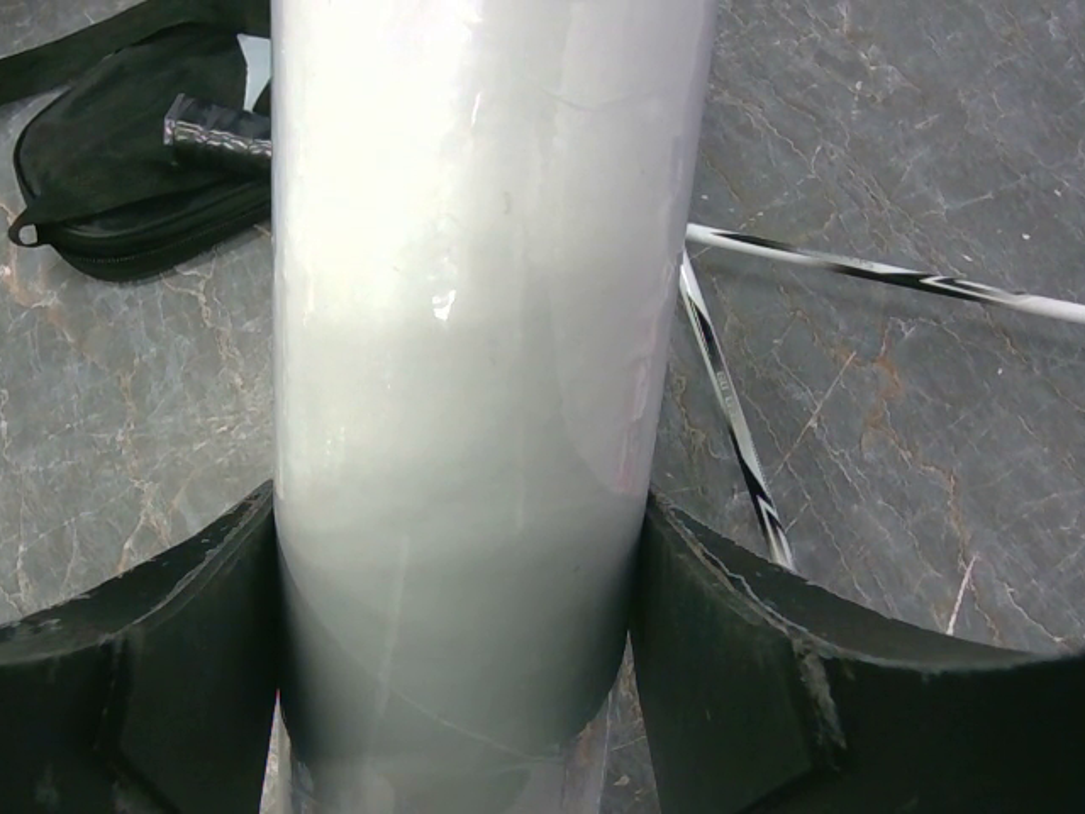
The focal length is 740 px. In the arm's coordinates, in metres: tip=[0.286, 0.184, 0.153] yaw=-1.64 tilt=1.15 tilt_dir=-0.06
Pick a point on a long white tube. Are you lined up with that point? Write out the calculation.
Long white tube: at (482, 255)
Where the gripper would land if lowered straight down: (459, 491)
Error right in the picture ≈ 0.006 m
Error up in the picture ≈ 0.018 m
Picture right, in the arm's axes = (cos(yaw), sin(yaw)) = (cos(-1.64), sin(-1.64)) = (-0.069, -0.998)
Picture up, in the arm's axes = (-sin(yaw), cos(yaw)) = (0.998, -0.069)
Move = error right × picture right + error up × picture up = 0.006 × (-0.069, -0.998) + 0.018 × (0.998, -0.069) = (0.018, -0.007) m
New position = tip + move = (0.286, 0.184) + (0.018, -0.007) = (0.304, 0.177) m
Distance to move = √(0.018² + (-0.007)²) = 0.019 m
Lined up (within 0.02 m)? 0.019 < 0.02, so yes
